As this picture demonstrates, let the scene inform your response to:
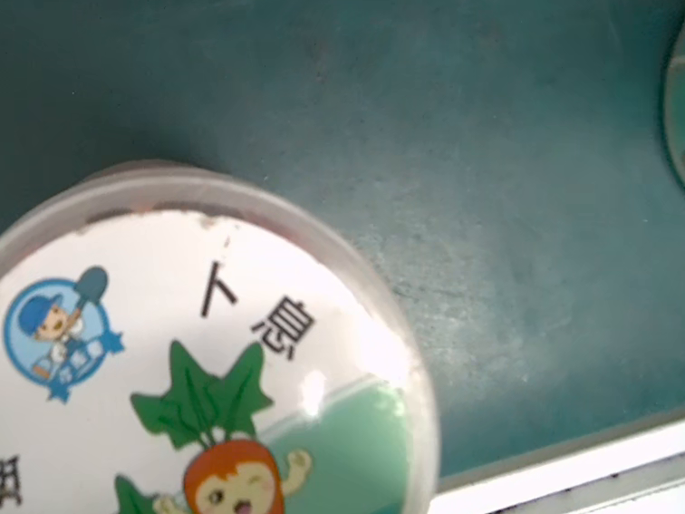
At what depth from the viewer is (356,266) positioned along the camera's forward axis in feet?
0.315

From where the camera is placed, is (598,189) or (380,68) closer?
(380,68)

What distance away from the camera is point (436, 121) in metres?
0.190

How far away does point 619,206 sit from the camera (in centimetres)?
21.3

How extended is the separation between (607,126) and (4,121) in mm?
172

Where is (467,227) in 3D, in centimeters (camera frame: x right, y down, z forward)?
(3.3, -0.8, 19.8)

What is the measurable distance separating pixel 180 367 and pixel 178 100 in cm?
9.9

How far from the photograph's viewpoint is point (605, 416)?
0.225m

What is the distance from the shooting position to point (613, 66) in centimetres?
20.5

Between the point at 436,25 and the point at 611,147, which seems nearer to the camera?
the point at 436,25

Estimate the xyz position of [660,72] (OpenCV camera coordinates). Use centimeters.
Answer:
(8.5, -4.9, 21.0)

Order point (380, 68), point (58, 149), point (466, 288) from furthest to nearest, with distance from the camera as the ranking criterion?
point (466, 288)
point (380, 68)
point (58, 149)

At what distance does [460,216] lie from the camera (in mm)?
197

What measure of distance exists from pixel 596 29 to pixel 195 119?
0.379 feet

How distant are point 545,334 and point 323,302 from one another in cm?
13.8

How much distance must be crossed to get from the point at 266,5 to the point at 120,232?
0.355 feet

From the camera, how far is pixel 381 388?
0.314 ft

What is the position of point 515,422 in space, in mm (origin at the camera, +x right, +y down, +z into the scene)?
(49, 48, 215)

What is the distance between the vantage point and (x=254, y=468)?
0.298 feet

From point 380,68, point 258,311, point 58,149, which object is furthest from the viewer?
point 380,68

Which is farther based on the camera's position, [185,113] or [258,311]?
[185,113]

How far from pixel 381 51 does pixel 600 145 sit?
70mm

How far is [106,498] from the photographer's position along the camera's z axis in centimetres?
8.4
